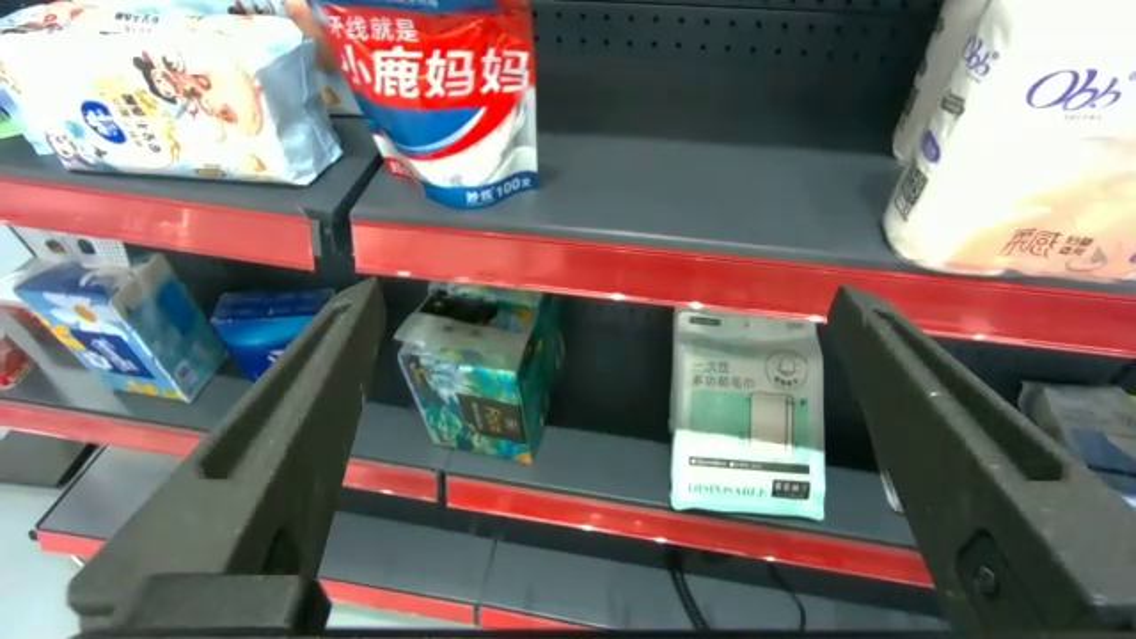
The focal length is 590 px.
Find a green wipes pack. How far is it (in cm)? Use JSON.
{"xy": [748, 384], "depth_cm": 68.0}
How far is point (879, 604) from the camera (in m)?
0.964
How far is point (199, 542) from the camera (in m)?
0.073
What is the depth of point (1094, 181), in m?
0.319
